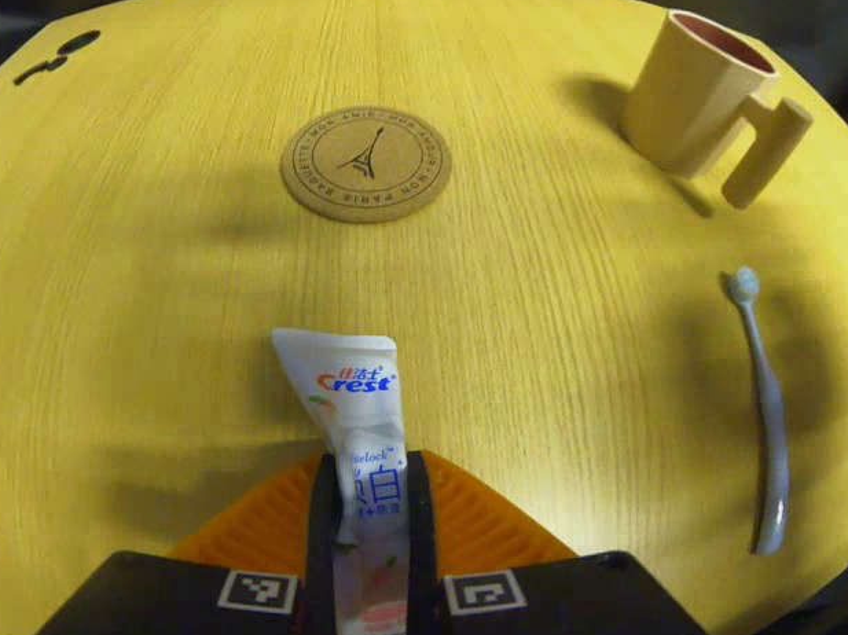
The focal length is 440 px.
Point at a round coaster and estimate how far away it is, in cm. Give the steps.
Position in the image: (366, 158)
Opposite edges: (281, 164), (450, 164)
Apparent size = 450 - 281 = 169 px
Real size ≈ 9.3 cm
Depth = focal length · real size / apparent size = 440 · 9.3 / 169 = 24.2 cm
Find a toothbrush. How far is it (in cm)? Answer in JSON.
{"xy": [744, 285], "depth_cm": 18.4}
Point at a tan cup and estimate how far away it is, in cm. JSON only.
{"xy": [708, 76], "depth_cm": 16.4}
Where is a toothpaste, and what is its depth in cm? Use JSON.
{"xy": [341, 367], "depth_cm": 13.6}
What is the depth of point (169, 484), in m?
0.14
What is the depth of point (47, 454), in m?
0.14
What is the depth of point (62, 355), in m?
0.17
